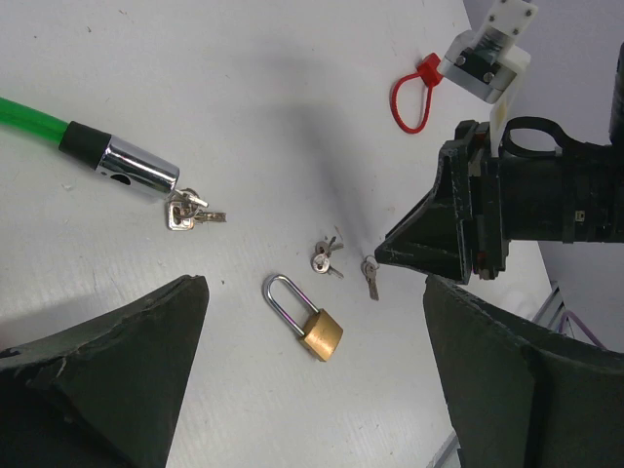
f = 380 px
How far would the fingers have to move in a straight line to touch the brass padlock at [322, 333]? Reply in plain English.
Approximately 14.1 centimetres.

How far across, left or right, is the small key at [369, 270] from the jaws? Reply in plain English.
About 4.9 centimetres right.

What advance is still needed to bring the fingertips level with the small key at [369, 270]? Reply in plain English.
About 11.8 centimetres along the axis.

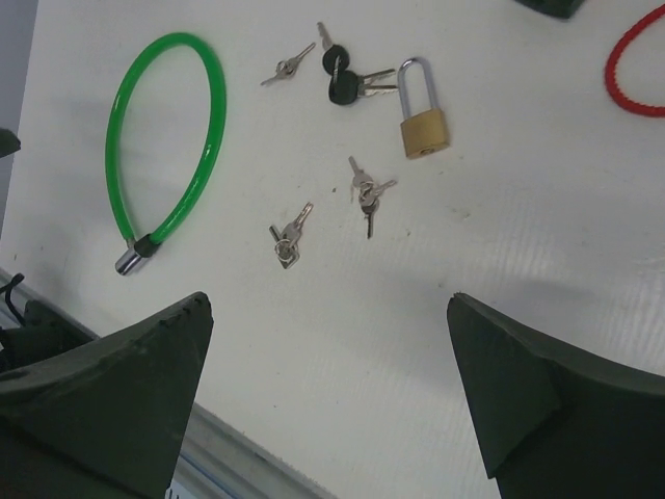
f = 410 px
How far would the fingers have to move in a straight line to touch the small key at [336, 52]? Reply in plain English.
Approximately 24.7 centimetres.

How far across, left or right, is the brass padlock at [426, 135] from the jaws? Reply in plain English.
About 6.4 centimetres right.

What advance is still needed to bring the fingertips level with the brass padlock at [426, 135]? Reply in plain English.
About 15.4 centimetres along the axis.

